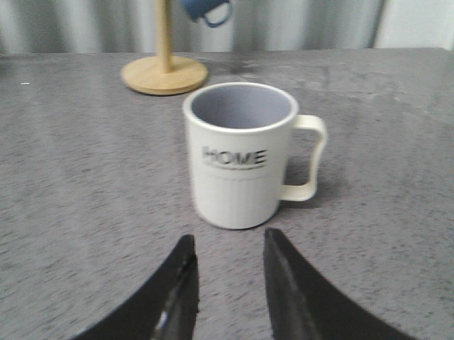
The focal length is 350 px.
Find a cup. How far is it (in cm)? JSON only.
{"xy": [240, 123], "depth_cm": 30.4}
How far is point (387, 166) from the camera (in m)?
0.36
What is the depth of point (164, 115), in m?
0.45
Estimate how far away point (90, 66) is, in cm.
58.9
